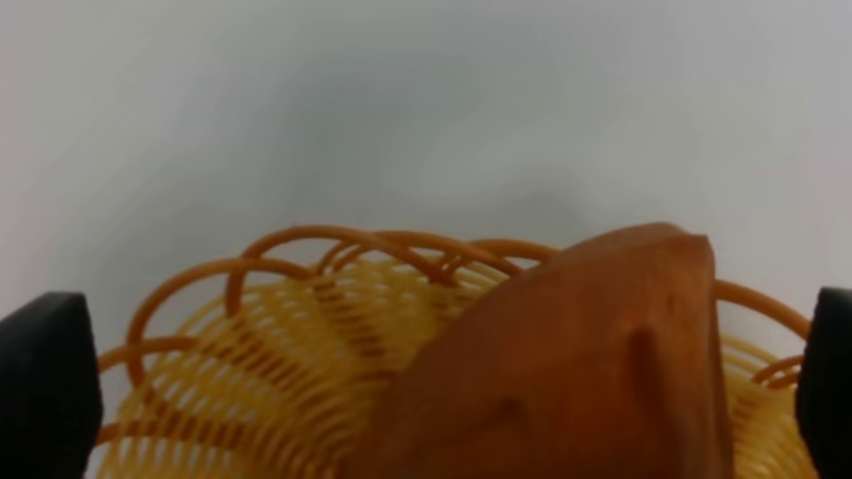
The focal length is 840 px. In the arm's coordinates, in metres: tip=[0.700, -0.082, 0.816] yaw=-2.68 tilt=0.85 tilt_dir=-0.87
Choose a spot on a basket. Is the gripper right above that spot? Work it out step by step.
Basket: pixel (265, 386)
Spot straight below the gripper: (555, 434)
Offset right in the image ≈ -0.066 m
Offset up in the image ≈ 0.011 m
Image right, in the arm's axes = (cos(yaw), sin(yaw)) = (cos(-2.68), sin(-2.68)) = (-0.895, -0.445)
Image up, in the arm's axes = (-sin(yaw), cos(yaw)) = (0.445, -0.895)
Move = offset right × image right + offset up × image up = -0.066 × (-0.895, -0.445) + 0.011 × (0.445, -0.895) = (0.064, 0.020) m
Goal = tip + move = (0.700, -0.082) + (0.064, 0.020) = (0.764, -0.062) m
Length of the move = √(0.064² + 0.020²) = 0.067 m
Lined up (within 0.02 m)? 0.067 ≥ 0.02, so no
